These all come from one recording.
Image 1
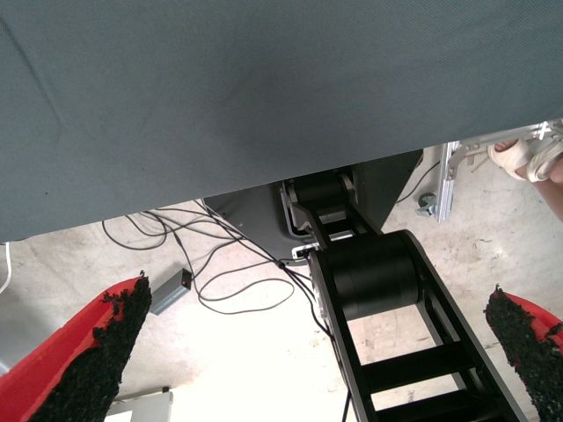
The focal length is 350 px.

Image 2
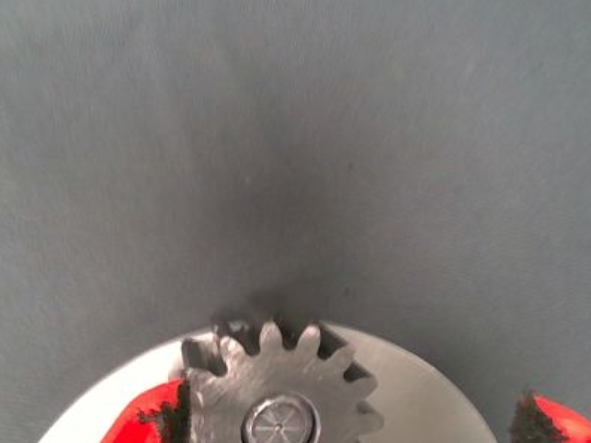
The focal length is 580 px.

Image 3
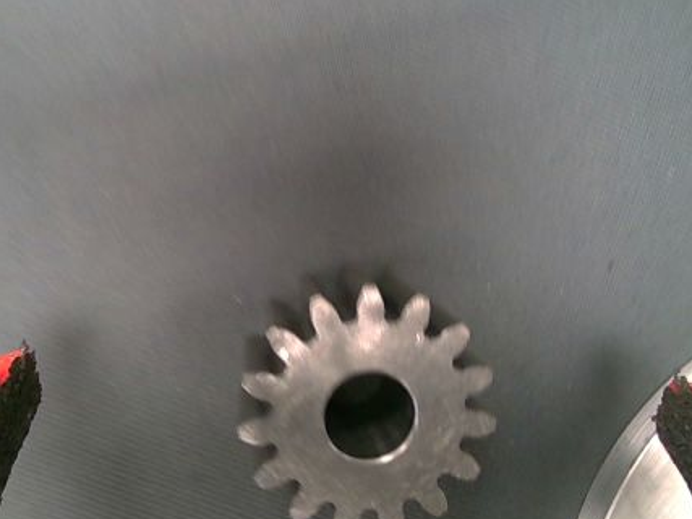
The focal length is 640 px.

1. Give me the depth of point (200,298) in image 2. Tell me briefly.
About 14cm from the camera.
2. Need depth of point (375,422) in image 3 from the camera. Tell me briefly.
12cm.
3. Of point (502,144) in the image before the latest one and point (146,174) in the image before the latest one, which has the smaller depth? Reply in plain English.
Point (146,174) in the image before the latest one, I think.
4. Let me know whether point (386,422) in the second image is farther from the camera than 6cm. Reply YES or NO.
YES
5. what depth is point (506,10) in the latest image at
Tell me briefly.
Estimated at 13cm.
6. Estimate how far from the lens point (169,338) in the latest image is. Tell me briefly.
Roughly 12cm from the viewpoint.
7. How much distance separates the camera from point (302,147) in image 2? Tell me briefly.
Maybe 15cm.
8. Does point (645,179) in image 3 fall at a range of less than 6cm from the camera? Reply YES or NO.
NO
